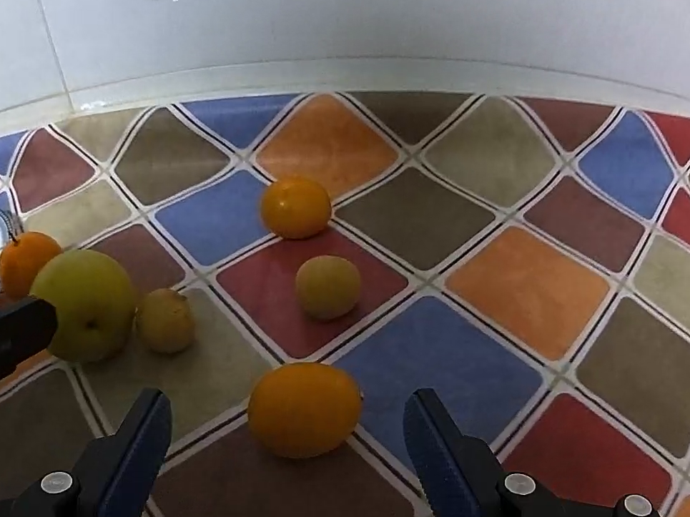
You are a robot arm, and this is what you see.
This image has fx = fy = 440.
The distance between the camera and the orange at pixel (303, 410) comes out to 5 in.
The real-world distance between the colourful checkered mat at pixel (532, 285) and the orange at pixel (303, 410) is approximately 5 in.
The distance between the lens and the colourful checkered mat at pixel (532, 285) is 8 in.
